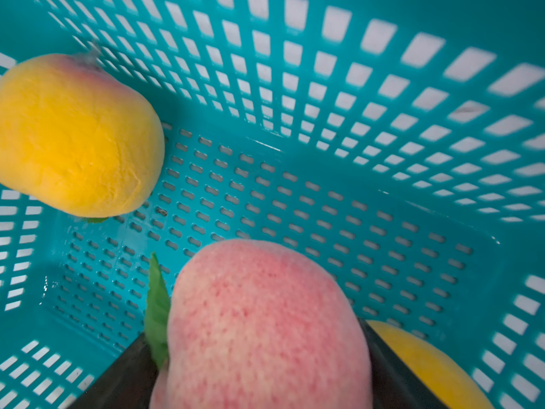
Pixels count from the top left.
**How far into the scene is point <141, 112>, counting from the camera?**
Around 115 mm.

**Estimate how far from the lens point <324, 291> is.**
Around 70 mm.

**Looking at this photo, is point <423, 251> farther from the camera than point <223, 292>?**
Yep.

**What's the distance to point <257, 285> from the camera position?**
Around 63 mm.

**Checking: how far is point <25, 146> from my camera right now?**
Around 91 mm.

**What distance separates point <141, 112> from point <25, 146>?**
Around 50 mm.

